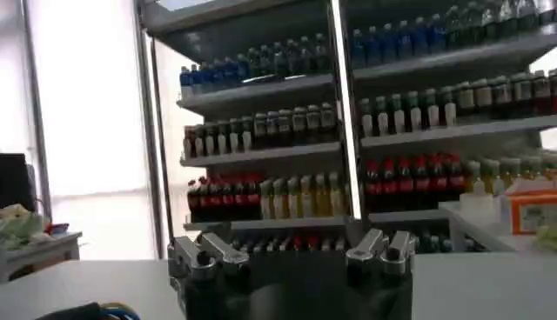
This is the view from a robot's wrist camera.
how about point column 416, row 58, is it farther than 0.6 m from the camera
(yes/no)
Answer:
Yes.
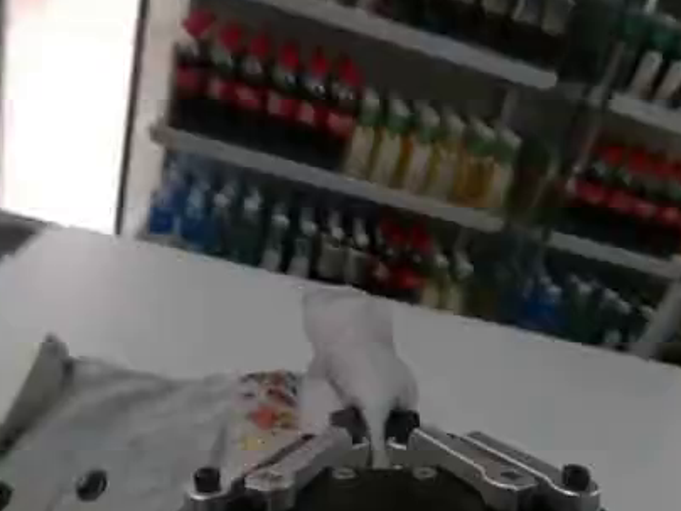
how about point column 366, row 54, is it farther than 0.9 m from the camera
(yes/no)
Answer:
Yes.
